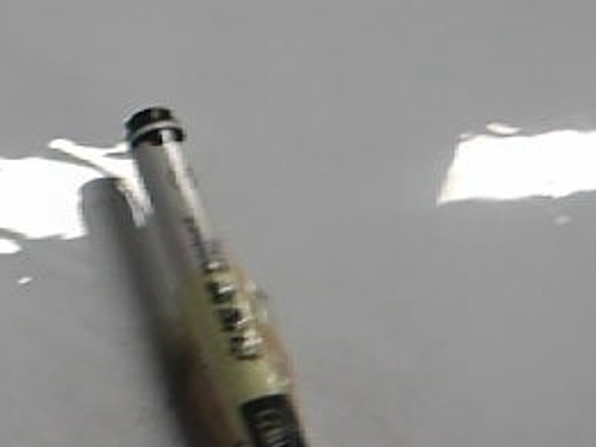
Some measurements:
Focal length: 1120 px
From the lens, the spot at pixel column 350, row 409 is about 28.3 cm away.
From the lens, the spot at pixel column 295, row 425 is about 25.2 cm away.
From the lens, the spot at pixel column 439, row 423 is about 29.5 cm away.
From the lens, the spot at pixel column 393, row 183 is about 33.4 cm away.
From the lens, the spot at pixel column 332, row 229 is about 31.6 cm away.
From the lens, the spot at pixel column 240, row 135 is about 32.1 cm away.
